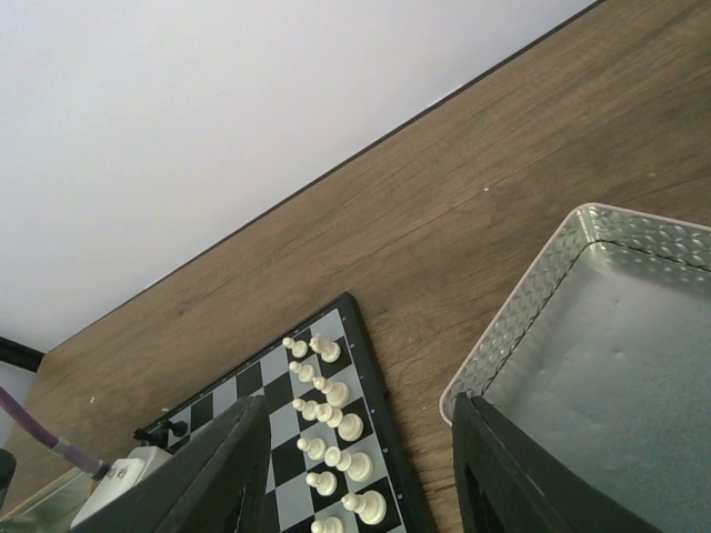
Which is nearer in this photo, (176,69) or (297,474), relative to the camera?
(297,474)

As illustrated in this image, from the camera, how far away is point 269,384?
1.327 feet

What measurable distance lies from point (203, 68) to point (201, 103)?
0.143ft

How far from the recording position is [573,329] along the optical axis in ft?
0.956

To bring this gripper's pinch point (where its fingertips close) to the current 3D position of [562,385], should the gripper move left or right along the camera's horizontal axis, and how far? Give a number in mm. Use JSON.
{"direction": "right", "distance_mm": 133}

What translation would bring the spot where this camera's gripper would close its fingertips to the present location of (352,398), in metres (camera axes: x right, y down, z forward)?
(-0.002, 0.070, 0.249)

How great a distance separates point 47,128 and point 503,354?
1.864 ft

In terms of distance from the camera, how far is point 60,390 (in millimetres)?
674

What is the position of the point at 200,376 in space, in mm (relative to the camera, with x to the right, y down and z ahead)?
(-175, 127, 494)

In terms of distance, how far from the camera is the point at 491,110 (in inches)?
18.29

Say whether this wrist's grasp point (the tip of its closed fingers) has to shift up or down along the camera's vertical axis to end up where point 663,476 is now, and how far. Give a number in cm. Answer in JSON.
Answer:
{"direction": "down", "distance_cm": 7.6}

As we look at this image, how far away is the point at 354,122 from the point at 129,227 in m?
0.366

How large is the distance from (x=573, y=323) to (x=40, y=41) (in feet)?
1.883

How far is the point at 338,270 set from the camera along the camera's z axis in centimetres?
46.2

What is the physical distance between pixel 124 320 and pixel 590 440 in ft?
2.163

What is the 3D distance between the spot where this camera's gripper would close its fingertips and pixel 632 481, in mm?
219

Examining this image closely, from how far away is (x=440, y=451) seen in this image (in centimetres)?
30.1

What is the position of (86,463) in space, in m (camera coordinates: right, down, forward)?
(-0.184, 0.136, 0.295)

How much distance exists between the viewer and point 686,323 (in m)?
0.258

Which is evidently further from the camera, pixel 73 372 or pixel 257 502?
pixel 73 372

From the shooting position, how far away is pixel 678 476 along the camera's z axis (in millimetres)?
223

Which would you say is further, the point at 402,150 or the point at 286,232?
the point at 286,232

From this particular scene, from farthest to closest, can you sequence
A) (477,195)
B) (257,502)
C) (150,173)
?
(150,173), (477,195), (257,502)

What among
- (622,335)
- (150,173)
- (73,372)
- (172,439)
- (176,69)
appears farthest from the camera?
(73,372)

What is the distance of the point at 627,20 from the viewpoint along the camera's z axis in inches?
16.68

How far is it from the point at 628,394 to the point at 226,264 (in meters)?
0.490

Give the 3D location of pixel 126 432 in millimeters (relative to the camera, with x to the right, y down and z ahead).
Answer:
(-273, 200, 516)
